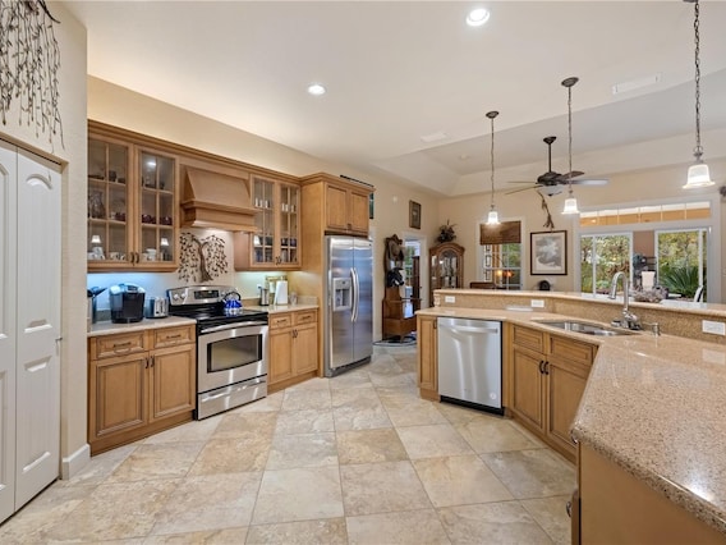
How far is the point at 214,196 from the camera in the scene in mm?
3477

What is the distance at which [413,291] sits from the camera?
7.19 meters

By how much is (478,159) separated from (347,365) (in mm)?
4446

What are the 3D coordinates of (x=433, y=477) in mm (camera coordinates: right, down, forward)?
(456, 1323, 2263)

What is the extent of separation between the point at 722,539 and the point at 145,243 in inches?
147

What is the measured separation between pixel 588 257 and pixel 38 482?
7668 mm

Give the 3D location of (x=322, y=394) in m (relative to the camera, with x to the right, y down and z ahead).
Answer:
(-0.44, 1.32, 3.79)

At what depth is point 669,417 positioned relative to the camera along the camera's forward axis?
105cm

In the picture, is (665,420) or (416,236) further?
(416,236)

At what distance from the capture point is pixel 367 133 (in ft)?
13.6

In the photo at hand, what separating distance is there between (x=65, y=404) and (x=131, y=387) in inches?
18.2

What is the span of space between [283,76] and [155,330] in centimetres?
234

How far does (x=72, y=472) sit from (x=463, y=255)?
704cm

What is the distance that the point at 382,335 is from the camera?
6.35m

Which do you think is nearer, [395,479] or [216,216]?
[395,479]

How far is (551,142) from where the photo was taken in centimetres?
550

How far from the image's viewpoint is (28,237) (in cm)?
196

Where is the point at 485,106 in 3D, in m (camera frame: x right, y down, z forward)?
(1.21, -1.64, 3.48)

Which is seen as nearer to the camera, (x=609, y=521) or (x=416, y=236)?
(x=609, y=521)

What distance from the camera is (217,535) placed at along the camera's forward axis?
1762 mm

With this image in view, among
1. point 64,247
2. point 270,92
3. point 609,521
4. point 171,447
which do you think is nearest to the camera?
point 609,521

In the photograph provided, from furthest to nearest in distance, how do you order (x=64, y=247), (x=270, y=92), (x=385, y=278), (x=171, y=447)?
(x=385, y=278)
(x=270, y=92)
(x=171, y=447)
(x=64, y=247)

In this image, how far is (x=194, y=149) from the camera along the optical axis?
3.46 meters
